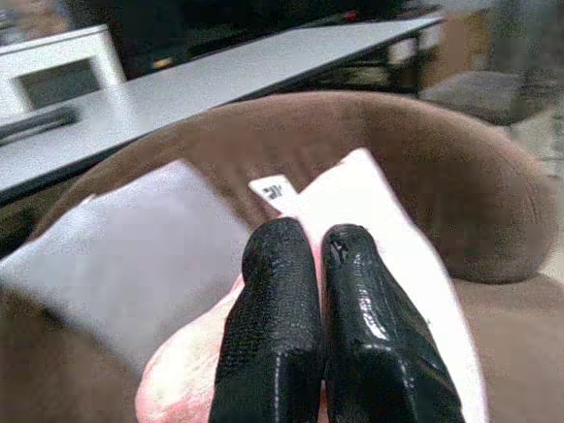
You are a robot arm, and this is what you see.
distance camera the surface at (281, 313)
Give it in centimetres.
Approximately 6.4 cm.

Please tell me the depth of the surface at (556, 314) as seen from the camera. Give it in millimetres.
619 mm from the camera.

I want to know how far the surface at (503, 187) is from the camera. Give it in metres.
0.653 m or so.

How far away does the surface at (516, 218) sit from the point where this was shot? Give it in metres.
Looks like 0.654 m.

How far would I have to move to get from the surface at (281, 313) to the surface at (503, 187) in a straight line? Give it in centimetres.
Estimated: 69.6 cm.

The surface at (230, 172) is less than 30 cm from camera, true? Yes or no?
no

